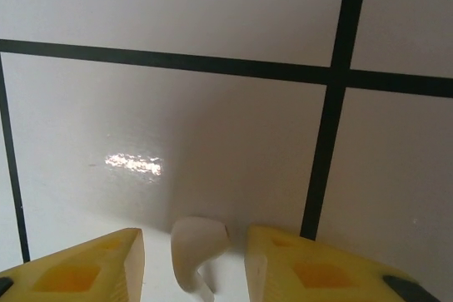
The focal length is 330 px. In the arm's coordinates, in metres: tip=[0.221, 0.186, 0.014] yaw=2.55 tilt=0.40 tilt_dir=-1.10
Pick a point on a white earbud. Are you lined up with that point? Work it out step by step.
White earbud: at (200, 248)
Spot straight below the gripper: (194, 243)
Offset right in the image: about 0.002 m
Offset up in the image: about 0.000 m
Image right, in the arm's axes = (cos(yaw), sin(yaw)) = (cos(2.55), sin(2.55)) = (-0.830, 0.558)
Image up, in the arm's axes = (-sin(yaw), cos(yaw)) = (-0.558, -0.830)
Move = offset right * image right + offset up * image up = 0.002 * (-0.830, 0.558) + 0.000 * (-0.558, -0.830) = (-0.002, 0.001) m
Target = tip + move = (0.221, 0.186) + (-0.002, 0.001) = (0.219, 0.187) m
Length of the move = sqrt((-0.002)^2 + 0.001^2) = 0.002 m
Lined up (within 0.02 m)? 0.002 < 0.02, so yes
